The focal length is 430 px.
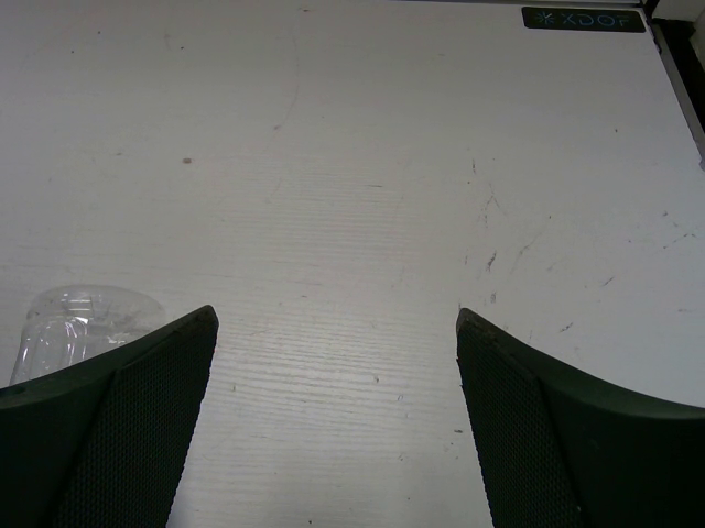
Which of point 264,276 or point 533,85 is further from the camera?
point 533,85

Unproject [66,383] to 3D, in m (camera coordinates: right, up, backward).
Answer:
(-0.055, -0.022, -0.082)

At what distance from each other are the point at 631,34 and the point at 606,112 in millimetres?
114

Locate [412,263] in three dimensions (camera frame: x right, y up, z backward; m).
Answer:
(0.039, 0.005, -0.283)

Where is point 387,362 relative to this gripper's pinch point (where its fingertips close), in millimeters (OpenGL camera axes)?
(26, -37, -103)

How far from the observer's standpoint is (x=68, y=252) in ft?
0.954

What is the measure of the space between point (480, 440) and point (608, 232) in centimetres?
23.5

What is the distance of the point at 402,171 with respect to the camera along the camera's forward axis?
1.052ft

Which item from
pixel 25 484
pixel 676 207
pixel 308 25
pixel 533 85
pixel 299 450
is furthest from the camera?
pixel 308 25

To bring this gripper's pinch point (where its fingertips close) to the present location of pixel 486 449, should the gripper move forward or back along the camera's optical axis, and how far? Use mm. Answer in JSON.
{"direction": "back", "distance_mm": 35}

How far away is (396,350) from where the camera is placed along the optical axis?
0.256m

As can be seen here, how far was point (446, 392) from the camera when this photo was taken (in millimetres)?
244

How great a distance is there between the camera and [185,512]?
0.709ft

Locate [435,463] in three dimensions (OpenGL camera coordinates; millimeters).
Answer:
(44, -102, -227)

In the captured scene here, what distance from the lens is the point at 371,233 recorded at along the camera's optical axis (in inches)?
11.60

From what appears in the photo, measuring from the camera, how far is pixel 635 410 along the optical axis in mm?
64

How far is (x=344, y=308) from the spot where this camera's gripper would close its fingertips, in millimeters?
120

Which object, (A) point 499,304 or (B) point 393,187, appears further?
(B) point 393,187

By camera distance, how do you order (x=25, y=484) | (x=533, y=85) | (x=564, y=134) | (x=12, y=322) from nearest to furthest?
(x=25, y=484) → (x=12, y=322) → (x=564, y=134) → (x=533, y=85)

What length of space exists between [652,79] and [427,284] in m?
0.286

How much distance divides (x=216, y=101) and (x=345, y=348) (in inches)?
9.42

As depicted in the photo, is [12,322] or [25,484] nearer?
[25,484]

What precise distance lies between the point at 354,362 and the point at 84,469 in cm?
18.4

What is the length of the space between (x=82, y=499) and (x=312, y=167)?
0.273 m

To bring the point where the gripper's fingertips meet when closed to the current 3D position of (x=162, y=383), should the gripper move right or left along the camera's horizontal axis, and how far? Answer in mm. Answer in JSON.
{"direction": "left", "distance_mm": 42}

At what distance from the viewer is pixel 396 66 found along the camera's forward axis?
0.376m

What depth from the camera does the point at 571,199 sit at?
30.7 cm
